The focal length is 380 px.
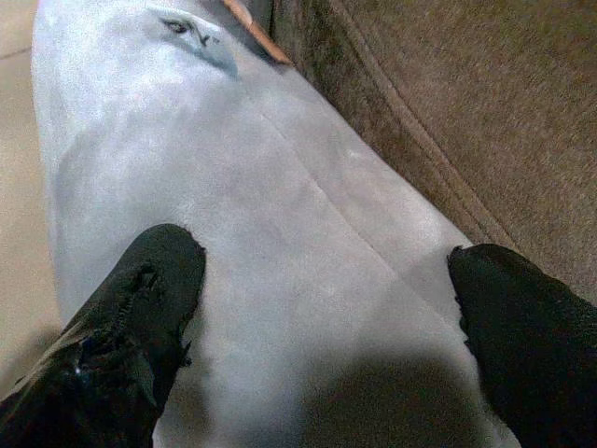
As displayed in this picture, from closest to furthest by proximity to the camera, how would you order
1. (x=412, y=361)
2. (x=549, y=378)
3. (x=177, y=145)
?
(x=549, y=378)
(x=412, y=361)
(x=177, y=145)

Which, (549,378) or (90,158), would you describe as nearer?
(549,378)

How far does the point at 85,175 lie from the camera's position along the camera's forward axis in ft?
0.391

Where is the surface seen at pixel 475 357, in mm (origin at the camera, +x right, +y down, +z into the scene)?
(41, 31, 88)

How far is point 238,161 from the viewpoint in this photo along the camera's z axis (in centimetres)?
10.7

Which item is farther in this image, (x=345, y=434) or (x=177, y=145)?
(x=177, y=145)

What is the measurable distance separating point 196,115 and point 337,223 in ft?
0.175

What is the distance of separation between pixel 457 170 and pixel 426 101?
0.092 ft

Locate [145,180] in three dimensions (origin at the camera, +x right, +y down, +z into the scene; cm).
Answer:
(-4.5, -1.2, 10.9)

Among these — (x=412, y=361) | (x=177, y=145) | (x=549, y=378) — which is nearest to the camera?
(x=549, y=378)

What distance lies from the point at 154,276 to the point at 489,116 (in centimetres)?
11.3

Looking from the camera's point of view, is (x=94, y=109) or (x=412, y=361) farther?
(x=94, y=109)

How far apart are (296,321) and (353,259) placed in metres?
0.021

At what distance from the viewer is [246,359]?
9.0cm

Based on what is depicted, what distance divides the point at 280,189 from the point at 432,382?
0.060 m

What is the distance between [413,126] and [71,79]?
123 mm

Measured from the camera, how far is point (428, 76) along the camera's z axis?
0.446 ft

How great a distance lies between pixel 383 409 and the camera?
83mm

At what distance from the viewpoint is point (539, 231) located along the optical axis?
0.116 metres

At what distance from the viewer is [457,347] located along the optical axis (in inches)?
3.49

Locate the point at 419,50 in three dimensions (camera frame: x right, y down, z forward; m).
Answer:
(0.043, -0.062, 0.137)

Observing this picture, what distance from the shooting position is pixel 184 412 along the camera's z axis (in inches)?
3.35

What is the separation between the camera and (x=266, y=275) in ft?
0.318
